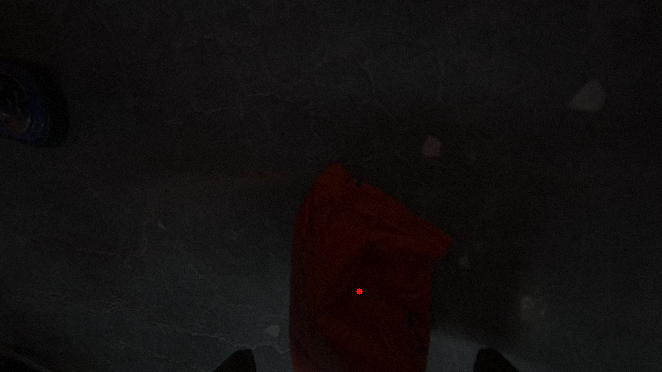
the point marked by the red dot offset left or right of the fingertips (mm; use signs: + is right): -1
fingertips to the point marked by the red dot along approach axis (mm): 11
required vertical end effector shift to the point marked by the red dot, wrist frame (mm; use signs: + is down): -24
